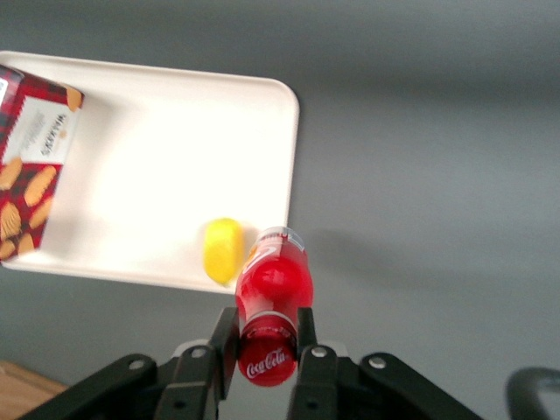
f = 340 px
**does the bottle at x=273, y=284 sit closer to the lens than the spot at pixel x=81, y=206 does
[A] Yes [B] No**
A

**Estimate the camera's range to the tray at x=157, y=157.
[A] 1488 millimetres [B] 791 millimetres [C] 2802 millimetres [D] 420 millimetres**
D

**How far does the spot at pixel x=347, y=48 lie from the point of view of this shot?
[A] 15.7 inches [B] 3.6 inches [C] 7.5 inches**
A

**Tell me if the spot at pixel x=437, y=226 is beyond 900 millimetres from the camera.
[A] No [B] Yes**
A

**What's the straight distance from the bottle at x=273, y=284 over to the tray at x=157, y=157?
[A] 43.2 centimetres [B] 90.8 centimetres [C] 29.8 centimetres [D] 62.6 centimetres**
C

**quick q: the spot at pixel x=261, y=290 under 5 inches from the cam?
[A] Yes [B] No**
B

